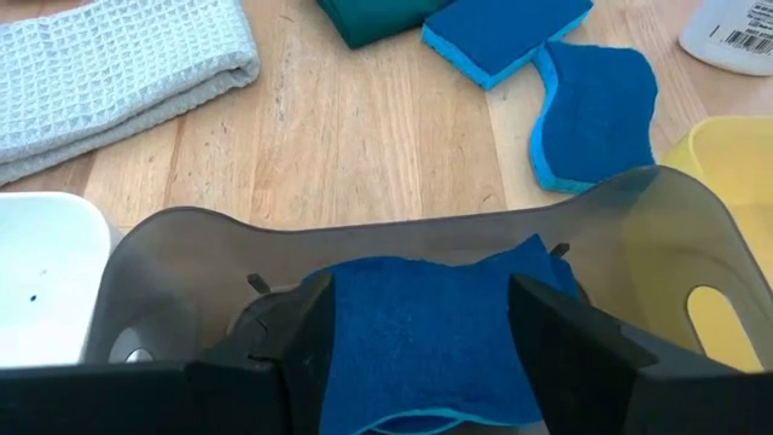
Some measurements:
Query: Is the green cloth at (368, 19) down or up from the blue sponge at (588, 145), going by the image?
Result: up
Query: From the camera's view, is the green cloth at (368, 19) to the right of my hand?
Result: no
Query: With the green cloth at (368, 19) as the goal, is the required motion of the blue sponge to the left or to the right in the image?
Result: left
